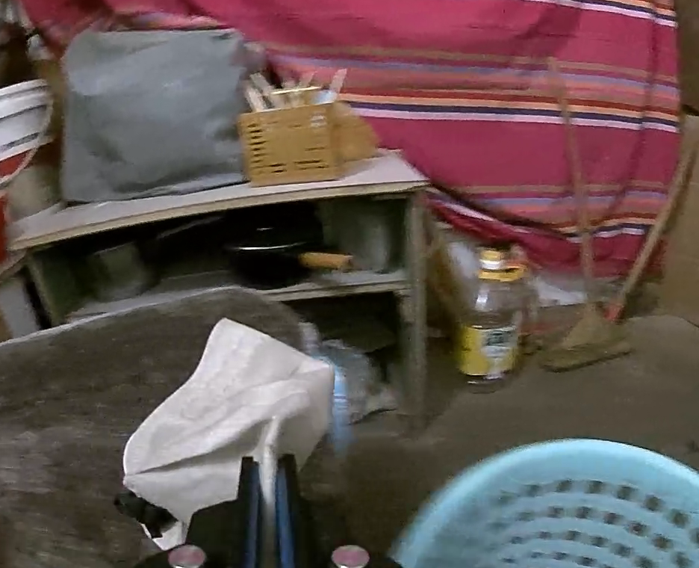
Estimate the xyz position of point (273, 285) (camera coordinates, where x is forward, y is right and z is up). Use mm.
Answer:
(881, -146, -3)

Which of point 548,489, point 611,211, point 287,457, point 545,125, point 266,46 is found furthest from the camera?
point 611,211

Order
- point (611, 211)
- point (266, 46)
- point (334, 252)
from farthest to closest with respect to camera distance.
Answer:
1. point (611, 211)
2. point (266, 46)
3. point (334, 252)

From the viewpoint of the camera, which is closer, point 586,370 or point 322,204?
point 322,204

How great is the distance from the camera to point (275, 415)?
13.0cm

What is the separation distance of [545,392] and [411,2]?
100.8 centimetres

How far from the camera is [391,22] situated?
0.990 metres

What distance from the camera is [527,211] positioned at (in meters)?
1.217

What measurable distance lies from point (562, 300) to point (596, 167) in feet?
1.379

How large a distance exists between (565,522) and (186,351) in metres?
0.347

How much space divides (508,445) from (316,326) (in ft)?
1.705

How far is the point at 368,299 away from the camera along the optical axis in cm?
108.5

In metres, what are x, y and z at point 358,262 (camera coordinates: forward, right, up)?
(0.887, 0.017, 0.041)

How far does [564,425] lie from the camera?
970 mm

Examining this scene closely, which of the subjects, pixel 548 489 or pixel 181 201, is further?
pixel 181 201

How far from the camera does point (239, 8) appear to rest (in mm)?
943

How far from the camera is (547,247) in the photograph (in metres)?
1.268

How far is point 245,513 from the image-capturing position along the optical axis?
8.5 cm

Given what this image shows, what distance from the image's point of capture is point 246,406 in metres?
0.133

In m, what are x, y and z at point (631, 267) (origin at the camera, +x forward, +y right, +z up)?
(1.306, 0.931, 0.085)

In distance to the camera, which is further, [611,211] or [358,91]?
[611,211]

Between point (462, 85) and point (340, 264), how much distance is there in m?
0.677

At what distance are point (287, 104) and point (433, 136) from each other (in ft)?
1.581
